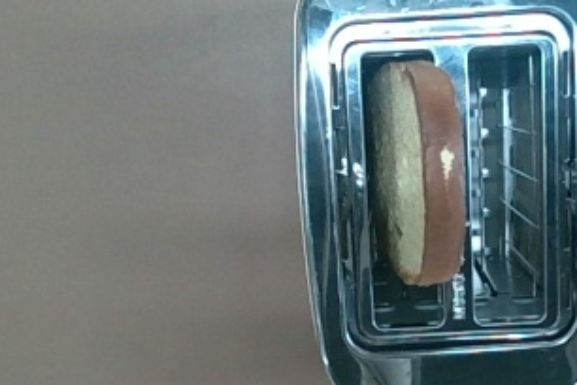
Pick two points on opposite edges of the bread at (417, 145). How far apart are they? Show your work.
True size ~ 10.1 cm
Edge pixels: (413, 60), (424, 285)
Apparent size = sqrt((424 - 413)**2 + (285 - 60)**2) = 225 px
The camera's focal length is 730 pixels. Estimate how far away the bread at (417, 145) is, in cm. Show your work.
Depth = focal length * true size / apparent size = 730 * 10.1 / 225 = 32.8 cm
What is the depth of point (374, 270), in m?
0.380
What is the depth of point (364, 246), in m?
0.371
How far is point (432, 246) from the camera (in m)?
0.322
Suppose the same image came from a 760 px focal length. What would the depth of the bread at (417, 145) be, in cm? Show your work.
Depth = focal length * true size / apparent size = 760 * 10.1 / 225 = 34.1 cm
